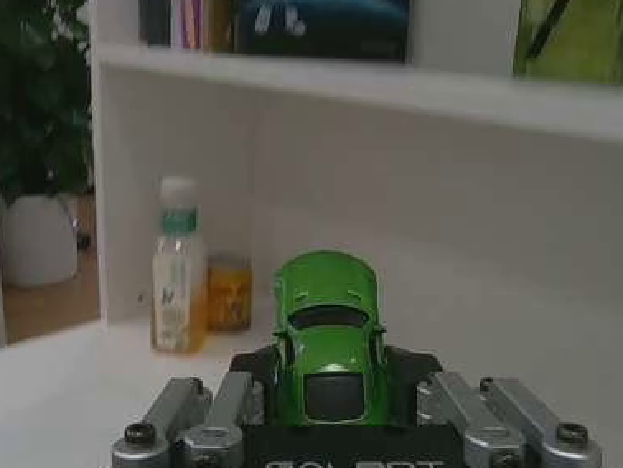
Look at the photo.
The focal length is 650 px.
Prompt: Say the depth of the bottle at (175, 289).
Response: 724 mm

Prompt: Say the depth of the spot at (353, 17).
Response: 652 mm

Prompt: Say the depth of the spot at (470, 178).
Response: 682 mm

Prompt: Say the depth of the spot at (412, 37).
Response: 692 mm

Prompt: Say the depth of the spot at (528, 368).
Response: 674 mm

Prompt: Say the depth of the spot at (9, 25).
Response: 2200 mm

